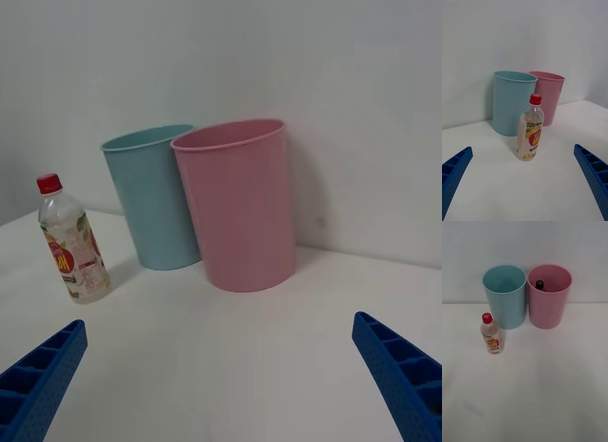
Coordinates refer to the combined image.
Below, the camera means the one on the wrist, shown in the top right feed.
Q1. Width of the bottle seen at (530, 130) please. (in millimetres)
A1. It's about 66 mm across.

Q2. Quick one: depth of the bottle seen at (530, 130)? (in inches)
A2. Looks like 14.9 in.

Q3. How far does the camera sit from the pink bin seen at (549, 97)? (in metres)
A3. 0.567 m, roughly.

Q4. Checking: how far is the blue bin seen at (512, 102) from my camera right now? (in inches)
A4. I'd say 18.4 in.

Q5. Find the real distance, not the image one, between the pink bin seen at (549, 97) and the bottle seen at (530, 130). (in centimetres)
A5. The distance is about 23.7 cm.

